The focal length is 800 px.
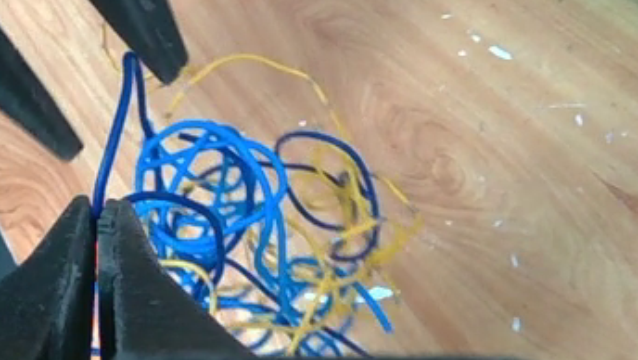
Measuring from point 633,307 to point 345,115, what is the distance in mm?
117

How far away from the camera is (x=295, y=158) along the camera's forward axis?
12.89 inches

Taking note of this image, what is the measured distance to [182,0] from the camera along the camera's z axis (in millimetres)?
373

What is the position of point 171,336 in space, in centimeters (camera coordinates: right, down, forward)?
(-1.5, 1.6, 8.4)

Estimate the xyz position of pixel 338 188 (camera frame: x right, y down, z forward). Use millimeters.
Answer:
(6, 3, 316)

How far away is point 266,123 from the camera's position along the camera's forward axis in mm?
337

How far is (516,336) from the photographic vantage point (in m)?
0.283

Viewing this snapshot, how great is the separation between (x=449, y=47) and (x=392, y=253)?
0.084 meters

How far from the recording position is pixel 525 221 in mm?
295

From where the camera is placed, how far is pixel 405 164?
1.030 ft

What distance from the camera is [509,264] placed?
11.48 inches

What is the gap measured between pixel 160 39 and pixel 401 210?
163 millimetres

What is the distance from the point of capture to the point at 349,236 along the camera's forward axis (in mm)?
310

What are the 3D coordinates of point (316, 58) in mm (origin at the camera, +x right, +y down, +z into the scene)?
(-2, -51, 341)

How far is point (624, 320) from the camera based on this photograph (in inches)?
10.90

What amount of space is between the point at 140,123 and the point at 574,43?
0.582 ft
